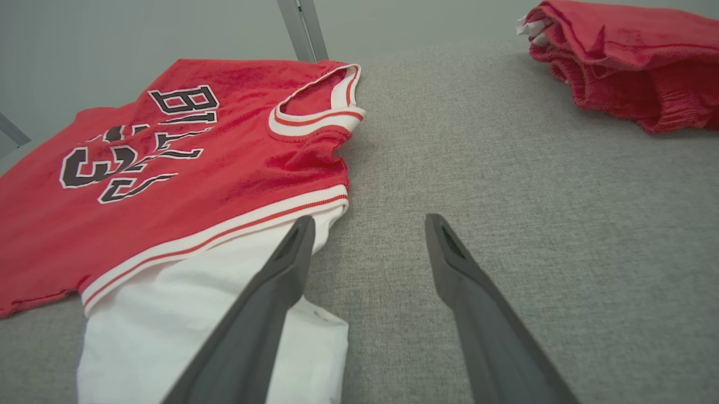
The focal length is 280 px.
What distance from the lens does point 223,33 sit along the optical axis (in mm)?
627

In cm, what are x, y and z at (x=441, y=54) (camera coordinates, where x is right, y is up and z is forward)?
(9.4, 16.6, 31.0)

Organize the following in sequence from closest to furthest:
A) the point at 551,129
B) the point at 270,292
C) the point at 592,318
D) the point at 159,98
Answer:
the point at 270,292 < the point at 592,318 < the point at 551,129 < the point at 159,98

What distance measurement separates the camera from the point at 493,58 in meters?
0.27

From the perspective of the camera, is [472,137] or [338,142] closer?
[338,142]

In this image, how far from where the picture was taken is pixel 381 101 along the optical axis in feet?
0.81

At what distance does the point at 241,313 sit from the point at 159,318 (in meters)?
0.12

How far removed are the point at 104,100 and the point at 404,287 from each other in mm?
1018

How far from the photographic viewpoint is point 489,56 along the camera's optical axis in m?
0.28

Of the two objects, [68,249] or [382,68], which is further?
[382,68]

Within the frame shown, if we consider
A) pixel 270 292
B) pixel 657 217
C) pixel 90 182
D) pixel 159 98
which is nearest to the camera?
pixel 270 292

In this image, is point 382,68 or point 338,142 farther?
point 382,68

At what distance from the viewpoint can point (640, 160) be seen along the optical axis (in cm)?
15.4

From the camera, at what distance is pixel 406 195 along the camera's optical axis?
0.17 metres

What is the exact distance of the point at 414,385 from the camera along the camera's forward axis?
110mm

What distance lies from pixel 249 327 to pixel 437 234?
62 mm

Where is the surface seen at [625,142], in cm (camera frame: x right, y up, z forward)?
(16.5, 3.7, 16.5)

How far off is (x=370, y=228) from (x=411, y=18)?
2.039 feet

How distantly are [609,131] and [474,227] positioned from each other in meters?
0.12

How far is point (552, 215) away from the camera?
0.14 metres

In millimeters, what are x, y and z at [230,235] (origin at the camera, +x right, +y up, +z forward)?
(-75, -20, 161)

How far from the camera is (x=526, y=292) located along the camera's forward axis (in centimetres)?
12.2

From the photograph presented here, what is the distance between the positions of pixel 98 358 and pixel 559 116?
0.31 metres
